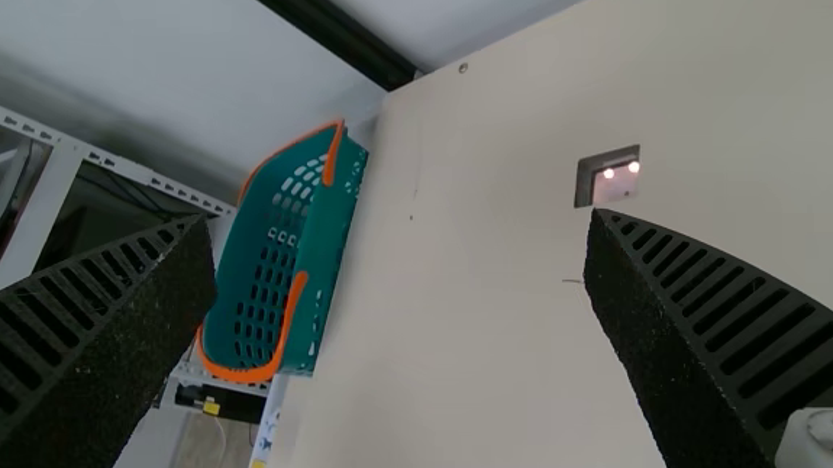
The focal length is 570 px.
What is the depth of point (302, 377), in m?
0.786
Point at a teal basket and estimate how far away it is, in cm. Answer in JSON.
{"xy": [262, 329], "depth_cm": 92.2}
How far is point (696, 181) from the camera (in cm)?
43.8
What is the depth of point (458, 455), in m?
0.509
